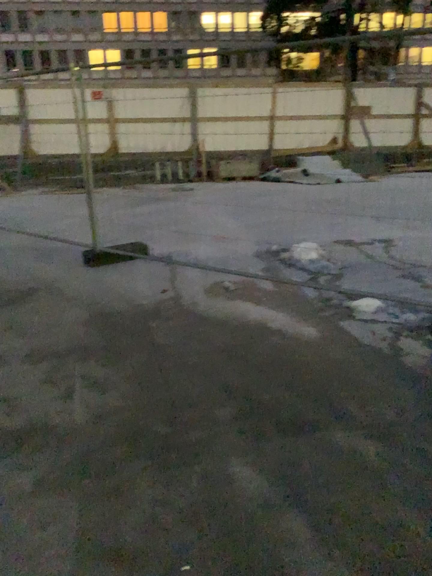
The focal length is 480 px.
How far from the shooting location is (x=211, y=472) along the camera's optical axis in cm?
209

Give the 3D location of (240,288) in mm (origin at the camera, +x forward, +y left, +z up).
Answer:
(4254, -230, -57)

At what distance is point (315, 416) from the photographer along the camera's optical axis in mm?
2469

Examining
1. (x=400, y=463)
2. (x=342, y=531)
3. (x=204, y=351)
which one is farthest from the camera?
(x=204, y=351)

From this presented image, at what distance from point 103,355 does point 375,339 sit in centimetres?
184

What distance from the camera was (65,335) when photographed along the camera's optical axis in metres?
3.43

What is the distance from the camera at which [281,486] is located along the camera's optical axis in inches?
79.1

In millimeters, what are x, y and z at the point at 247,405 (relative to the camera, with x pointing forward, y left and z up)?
(2570, -175, -666)

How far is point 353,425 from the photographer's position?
7.83 ft

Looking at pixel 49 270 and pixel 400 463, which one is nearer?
pixel 400 463

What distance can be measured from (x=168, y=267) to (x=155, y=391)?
2.24 meters

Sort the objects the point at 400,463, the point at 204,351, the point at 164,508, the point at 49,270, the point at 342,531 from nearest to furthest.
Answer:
1. the point at 342,531
2. the point at 164,508
3. the point at 400,463
4. the point at 204,351
5. the point at 49,270

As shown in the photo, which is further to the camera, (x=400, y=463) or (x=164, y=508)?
(x=400, y=463)

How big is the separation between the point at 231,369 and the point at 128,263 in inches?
92.3

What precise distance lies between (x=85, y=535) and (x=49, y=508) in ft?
0.74

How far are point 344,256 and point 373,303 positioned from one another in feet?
3.87

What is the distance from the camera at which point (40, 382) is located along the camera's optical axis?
9.26 feet

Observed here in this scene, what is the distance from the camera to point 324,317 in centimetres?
363

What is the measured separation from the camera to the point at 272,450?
2.23 metres

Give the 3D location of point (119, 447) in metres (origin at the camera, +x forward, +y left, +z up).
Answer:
(2.26, 0.45, -0.79)

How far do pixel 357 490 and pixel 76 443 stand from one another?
1299mm

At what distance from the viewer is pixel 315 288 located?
162 inches
